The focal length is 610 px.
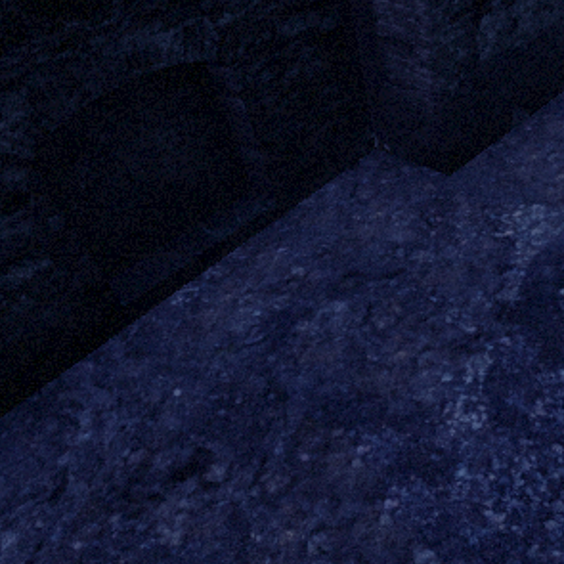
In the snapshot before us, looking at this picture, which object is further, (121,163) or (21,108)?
(121,163)

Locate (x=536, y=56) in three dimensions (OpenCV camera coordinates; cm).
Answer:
(202, -177, 474)

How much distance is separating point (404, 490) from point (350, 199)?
101 inches

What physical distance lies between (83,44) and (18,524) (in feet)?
8.77

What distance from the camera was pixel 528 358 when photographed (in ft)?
10.7

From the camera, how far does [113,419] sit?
12.6 ft

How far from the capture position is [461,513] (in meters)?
2.74

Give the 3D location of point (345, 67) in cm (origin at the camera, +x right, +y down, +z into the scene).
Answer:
(51, -164, 474)

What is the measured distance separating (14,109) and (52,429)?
1.91 m

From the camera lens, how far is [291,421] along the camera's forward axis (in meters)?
3.42

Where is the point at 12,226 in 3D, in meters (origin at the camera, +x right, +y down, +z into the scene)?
(-1.54, -0.31, 3.70)

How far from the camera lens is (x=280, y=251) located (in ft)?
15.1

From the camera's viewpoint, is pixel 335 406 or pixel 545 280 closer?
pixel 335 406

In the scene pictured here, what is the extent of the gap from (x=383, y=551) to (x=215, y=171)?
10.2 ft

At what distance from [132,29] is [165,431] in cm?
234

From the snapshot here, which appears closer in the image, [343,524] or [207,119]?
[343,524]

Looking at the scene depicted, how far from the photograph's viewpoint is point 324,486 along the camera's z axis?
305 centimetres

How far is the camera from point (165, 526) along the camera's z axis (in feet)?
10.4

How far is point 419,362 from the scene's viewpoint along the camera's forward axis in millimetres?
3456

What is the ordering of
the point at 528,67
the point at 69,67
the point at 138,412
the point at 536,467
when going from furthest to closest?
1. the point at 528,67
2. the point at 138,412
3. the point at 69,67
4. the point at 536,467

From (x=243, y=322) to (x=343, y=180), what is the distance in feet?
5.39

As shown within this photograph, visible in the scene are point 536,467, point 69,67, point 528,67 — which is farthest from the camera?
point 528,67

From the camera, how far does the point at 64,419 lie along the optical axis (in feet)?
13.0
